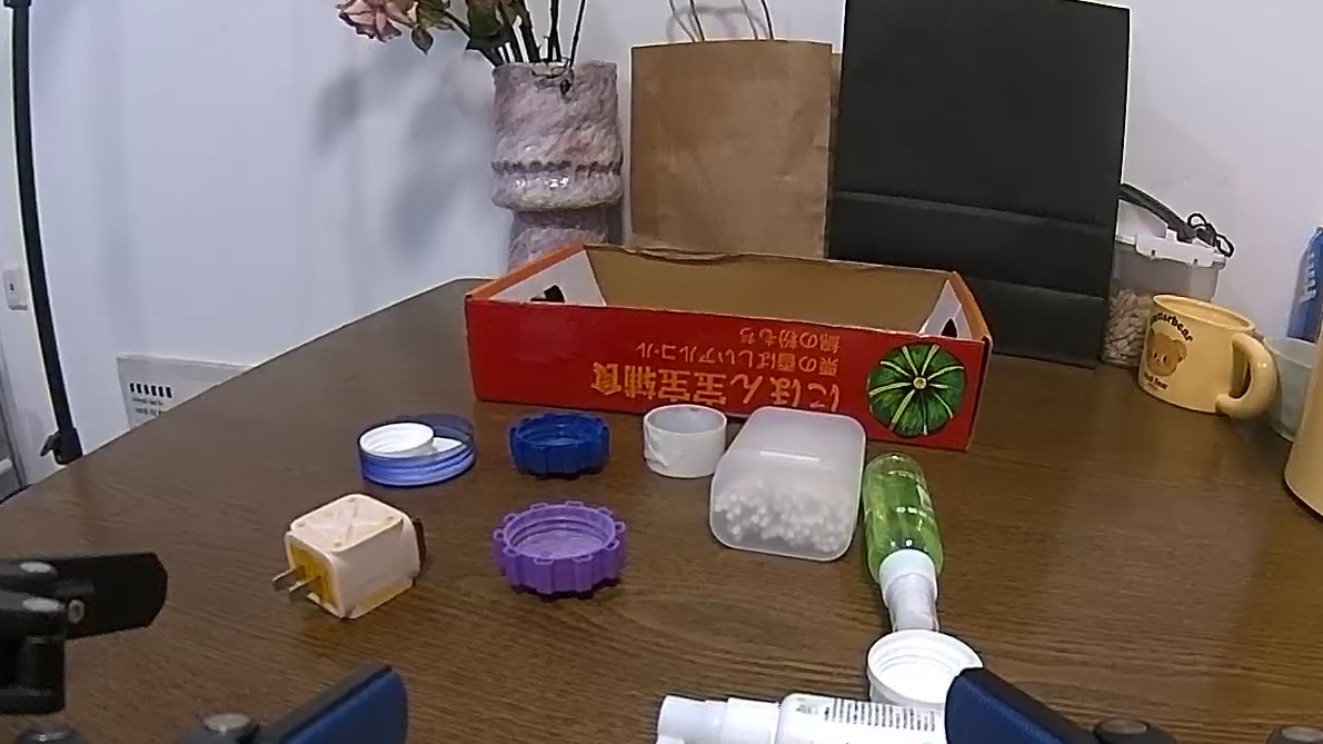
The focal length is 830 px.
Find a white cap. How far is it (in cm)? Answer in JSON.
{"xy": [686, 435], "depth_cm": 44.6}
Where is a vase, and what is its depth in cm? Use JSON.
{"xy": [556, 159], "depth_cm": 76.1}
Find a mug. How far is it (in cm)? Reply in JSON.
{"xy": [1199, 350], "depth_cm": 58.0}
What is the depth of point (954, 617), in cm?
34.0
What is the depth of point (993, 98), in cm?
63.3
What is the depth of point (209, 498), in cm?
42.0
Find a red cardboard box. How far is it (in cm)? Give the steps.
Position in the image: (618, 330)
Endpoints: (466, 310), (987, 364)
Apparent size = sqrt((987 - 466)^2 + (364 - 310)^2) = 524 px
True size ≈ 33.5 cm
Distance from the camera = focal length * true size / apparent size = 830 * 33.5 / 524 = 53.1 cm
